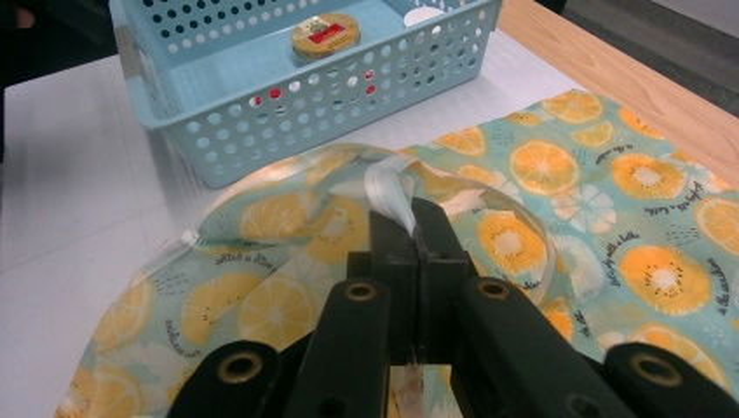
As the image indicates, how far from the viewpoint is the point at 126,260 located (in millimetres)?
279

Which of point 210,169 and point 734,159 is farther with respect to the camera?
point 734,159

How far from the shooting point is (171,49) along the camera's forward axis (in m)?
0.396

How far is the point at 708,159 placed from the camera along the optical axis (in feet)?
1.018

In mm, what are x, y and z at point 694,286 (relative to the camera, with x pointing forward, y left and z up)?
(228, -197, -47)

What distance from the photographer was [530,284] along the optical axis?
0.240 metres

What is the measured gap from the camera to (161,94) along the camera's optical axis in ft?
1.006

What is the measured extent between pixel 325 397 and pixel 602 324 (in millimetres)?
230

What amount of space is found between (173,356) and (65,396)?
2.96 inches

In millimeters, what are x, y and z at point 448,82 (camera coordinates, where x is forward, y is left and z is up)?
(343, -72, 114)

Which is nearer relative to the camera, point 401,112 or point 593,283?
point 593,283

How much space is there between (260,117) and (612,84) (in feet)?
1.108

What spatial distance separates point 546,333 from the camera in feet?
0.201

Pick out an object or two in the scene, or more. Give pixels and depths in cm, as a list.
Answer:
- fruit-print bag [558,201]: 27.3 cm

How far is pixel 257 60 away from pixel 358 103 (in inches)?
6.54

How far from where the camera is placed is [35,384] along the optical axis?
0.765ft

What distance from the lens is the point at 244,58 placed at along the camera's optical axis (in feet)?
1.338

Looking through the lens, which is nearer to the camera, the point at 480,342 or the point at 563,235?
the point at 480,342
